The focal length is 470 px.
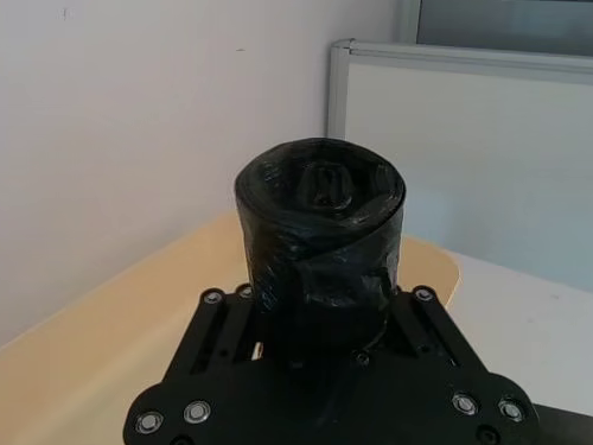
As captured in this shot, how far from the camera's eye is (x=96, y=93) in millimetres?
420

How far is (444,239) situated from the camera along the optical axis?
753 mm

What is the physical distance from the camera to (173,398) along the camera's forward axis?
123mm

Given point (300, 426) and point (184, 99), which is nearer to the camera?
point (300, 426)

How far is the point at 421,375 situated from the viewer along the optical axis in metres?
0.127

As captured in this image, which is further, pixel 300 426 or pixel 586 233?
pixel 586 233

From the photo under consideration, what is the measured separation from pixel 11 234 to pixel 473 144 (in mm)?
585

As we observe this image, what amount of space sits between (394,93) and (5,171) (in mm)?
526

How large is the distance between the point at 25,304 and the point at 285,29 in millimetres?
444

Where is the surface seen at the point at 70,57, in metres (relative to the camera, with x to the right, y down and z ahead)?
(-0.189, -0.138, 0.390)

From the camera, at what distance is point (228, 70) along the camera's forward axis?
54.7 centimetres

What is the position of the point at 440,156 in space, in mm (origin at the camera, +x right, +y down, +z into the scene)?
(220, -101, 703)

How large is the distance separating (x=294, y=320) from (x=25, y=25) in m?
0.349

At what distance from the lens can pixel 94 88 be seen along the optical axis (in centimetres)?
41.6

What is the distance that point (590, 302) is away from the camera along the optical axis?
0.614m

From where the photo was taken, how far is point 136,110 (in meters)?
0.459

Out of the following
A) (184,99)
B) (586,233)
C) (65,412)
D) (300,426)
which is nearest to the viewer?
(300,426)
